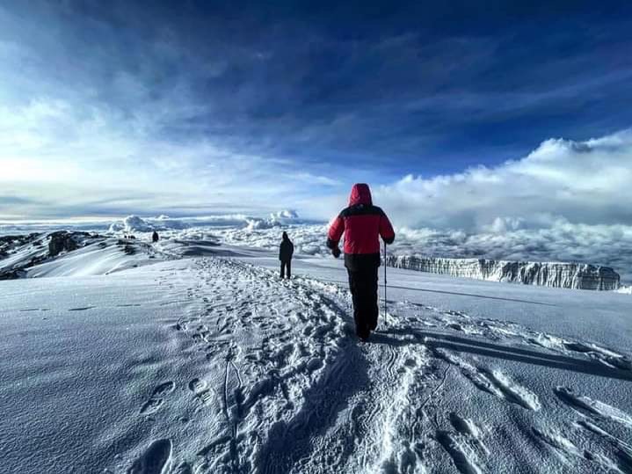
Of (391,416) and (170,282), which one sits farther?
(170,282)

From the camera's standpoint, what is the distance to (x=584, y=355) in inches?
162

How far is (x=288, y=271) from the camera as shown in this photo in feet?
44.1

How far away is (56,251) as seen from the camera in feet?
166

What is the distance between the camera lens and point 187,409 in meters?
2.75

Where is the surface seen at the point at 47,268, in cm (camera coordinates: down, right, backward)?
(356, -2965, -3200)

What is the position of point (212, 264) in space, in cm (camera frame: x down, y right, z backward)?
(184, -684, -1913)

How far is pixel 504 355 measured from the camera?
4102mm

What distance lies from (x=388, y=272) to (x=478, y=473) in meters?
20.4

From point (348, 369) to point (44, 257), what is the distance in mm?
63781

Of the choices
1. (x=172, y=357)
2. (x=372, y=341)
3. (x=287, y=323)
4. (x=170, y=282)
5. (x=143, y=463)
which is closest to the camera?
(x=143, y=463)

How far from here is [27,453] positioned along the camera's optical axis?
6.84 feet

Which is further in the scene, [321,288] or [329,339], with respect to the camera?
[321,288]

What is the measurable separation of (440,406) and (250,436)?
188 centimetres

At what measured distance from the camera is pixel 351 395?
320cm

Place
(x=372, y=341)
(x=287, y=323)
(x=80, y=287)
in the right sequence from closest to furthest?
1. (x=372, y=341)
2. (x=287, y=323)
3. (x=80, y=287)

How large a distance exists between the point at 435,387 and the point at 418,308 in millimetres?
3771

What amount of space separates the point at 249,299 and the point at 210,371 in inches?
163

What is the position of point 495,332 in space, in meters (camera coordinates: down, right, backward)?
(1.71, 3.17, -5.12)

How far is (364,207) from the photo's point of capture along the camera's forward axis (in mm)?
4855

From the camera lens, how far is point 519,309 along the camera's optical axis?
691 cm

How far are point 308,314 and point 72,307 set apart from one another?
4.46 metres

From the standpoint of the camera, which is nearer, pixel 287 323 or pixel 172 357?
pixel 172 357
